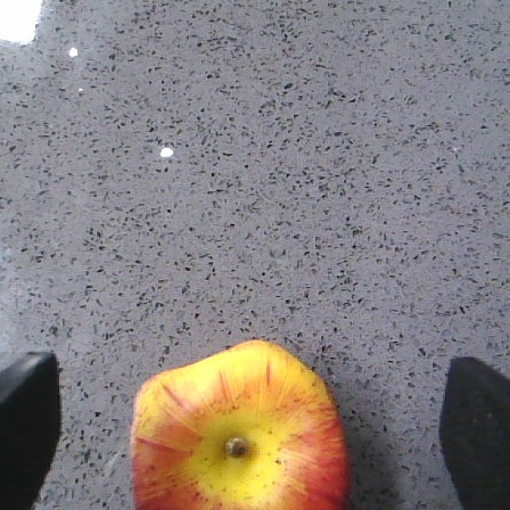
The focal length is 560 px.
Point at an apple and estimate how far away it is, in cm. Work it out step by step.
Position in the image: (240, 455)
Edge pixels: (131, 443), (344, 443)
Size in pixels = 344 − 131 = 213 px
Real size ≈ 5.8 cm
Depth = focal length × real size / size in pixels = 560 × 5.8 / 213 = 15.2 cm
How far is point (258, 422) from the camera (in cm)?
15.5
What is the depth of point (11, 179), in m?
0.238
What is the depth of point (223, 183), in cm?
24.5
